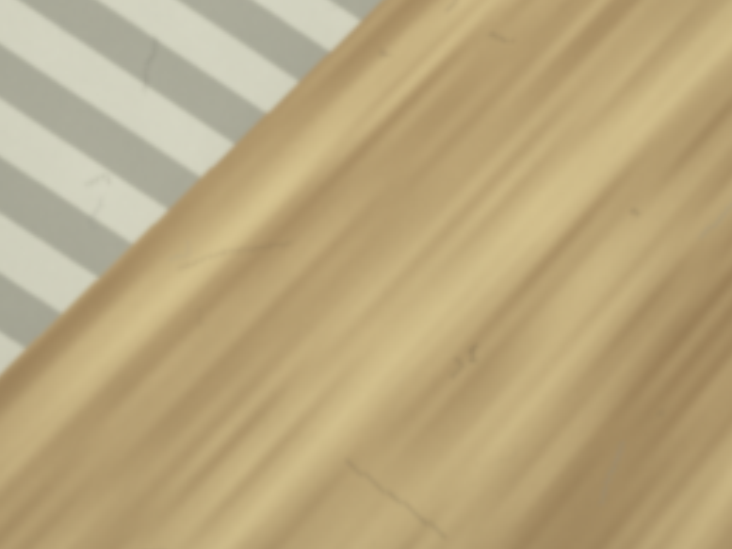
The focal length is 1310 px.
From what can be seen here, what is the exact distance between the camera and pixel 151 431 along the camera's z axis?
0.609 ft

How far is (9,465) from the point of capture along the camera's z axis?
0.18 meters

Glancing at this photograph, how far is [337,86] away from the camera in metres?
0.20

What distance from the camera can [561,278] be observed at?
0.21 metres

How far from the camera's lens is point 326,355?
0.637ft

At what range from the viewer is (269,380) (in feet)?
0.63

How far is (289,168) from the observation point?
7.83 inches
